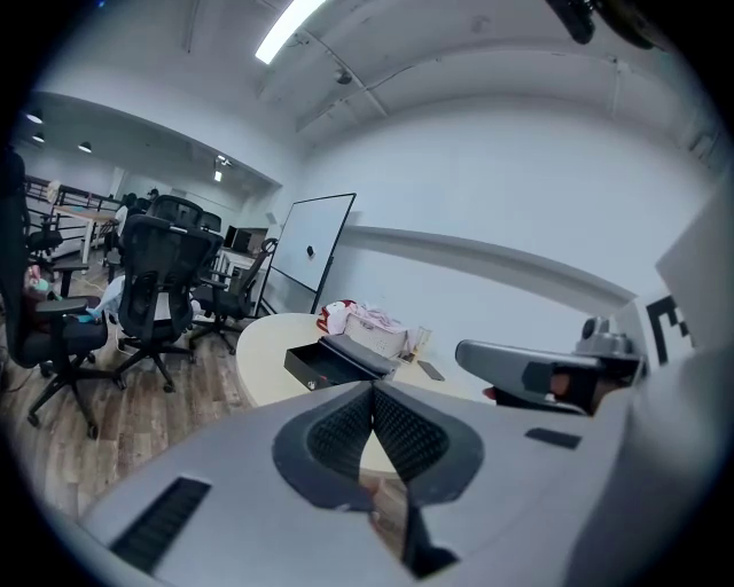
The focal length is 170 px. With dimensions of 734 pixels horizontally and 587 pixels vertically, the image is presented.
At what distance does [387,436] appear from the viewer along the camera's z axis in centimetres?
8.7

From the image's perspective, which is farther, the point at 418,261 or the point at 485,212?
the point at 418,261

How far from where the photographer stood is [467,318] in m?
0.942

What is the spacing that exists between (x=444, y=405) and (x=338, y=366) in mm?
468

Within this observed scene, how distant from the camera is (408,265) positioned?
123.2 centimetres

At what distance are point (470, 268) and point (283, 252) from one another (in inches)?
73.29

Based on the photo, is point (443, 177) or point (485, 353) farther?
point (443, 177)

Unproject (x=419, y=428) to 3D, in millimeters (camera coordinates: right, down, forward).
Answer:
(23, 62, 67)

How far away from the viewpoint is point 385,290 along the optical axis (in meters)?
1.318

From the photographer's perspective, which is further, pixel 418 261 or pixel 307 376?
pixel 418 261

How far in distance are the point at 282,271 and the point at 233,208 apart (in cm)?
378.8

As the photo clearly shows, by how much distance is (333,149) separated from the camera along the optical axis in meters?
2.060

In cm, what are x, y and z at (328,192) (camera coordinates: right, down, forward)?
(-47.3, -120.9, 184.9)

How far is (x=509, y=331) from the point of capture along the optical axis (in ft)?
2.573

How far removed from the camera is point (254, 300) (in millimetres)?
2343

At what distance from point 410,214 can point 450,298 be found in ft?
2.099

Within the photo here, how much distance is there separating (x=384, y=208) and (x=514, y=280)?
1044 millimetres

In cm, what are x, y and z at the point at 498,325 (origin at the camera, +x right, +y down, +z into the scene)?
(72.7, 17.5, 83.0)

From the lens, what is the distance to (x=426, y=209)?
1.077m

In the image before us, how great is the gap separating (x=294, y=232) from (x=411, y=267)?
1386 millimetres

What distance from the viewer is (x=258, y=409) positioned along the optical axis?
67 millimetres

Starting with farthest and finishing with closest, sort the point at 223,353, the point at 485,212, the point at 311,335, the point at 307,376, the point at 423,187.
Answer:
the point at 223,353
the point at 423,187
the point at 485,212
the point at 311,335
the point at 307,376

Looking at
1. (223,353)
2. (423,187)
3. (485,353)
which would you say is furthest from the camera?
(223,353)
